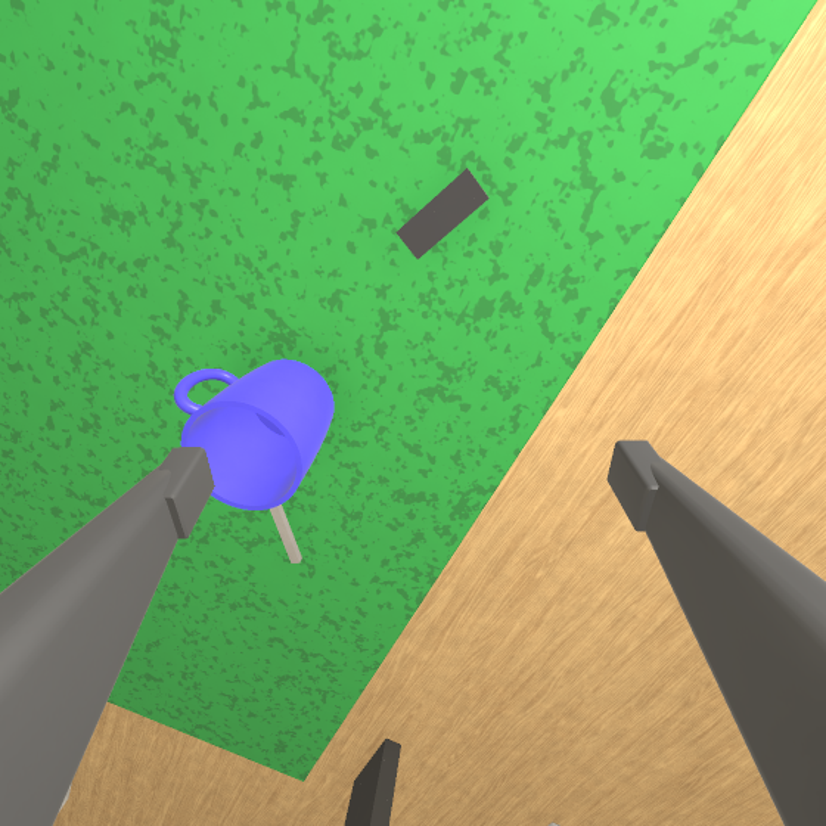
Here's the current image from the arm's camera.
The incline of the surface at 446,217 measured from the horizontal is 0 degrees.
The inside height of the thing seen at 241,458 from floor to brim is 104 mm.
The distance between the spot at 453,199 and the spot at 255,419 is 269 mm.
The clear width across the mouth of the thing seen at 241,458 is 87 mm.
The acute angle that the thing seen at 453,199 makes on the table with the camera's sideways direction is 40 degrees.
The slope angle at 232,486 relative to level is 90 degrees.
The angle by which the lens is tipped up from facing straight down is 27 degrees.
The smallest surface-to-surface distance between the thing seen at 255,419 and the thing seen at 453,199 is 138 mm.
